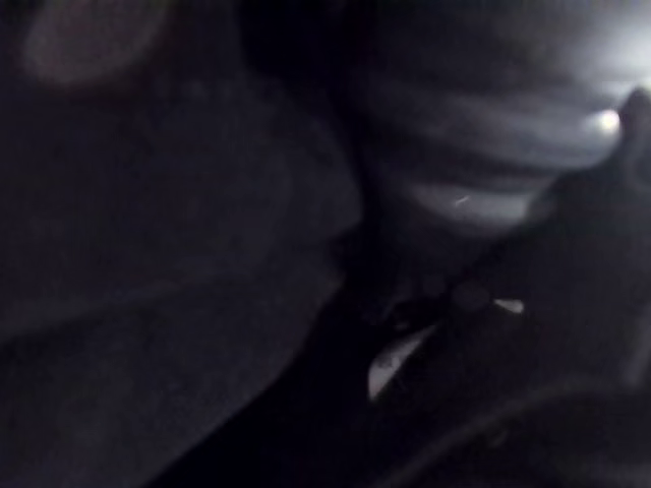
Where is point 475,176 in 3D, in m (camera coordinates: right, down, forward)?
(0.034, -0.018, 0.073)

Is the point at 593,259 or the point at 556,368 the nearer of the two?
the point at 556,368

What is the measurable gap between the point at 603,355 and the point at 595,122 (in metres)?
0.050

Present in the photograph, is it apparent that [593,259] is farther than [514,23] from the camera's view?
Yes

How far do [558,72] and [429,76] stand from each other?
0.026 metres

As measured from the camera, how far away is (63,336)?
0.063 metres

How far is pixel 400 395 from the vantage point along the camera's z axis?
69mm

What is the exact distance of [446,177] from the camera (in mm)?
73

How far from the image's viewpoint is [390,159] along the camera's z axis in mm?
75

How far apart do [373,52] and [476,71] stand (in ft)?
0.072

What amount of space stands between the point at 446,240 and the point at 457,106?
0.031m

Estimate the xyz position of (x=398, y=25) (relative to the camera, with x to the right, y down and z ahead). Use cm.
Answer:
(1.3, -4.5, 6.2)

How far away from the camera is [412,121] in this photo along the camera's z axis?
6.9cm

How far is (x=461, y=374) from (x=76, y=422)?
0.075m

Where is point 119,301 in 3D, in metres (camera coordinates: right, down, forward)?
(-0.052, 0.012, 0.074)

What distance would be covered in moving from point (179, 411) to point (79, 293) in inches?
1.44

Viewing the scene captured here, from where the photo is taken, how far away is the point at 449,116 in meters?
0.067

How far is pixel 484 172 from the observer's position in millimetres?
73

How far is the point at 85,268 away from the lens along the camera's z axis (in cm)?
7.7

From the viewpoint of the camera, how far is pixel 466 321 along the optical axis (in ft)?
0.250

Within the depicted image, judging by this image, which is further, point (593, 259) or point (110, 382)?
point (593, 259)
